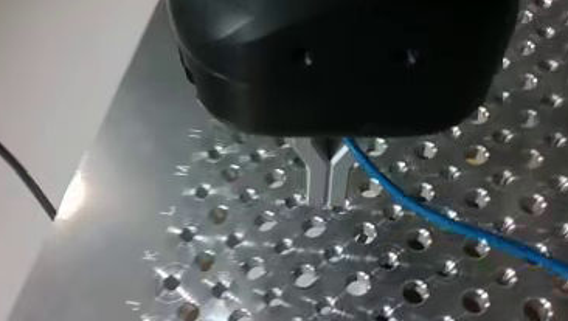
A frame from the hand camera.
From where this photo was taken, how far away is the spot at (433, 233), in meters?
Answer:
0.178 m
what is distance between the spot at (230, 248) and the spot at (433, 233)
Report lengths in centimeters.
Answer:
7.9 cm
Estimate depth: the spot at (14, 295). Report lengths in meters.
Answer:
0.195 m
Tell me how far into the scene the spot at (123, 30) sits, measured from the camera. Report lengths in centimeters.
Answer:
27.8 cm
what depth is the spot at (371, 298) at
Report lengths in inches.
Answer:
6.6 in
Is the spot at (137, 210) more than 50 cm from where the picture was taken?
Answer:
Nope
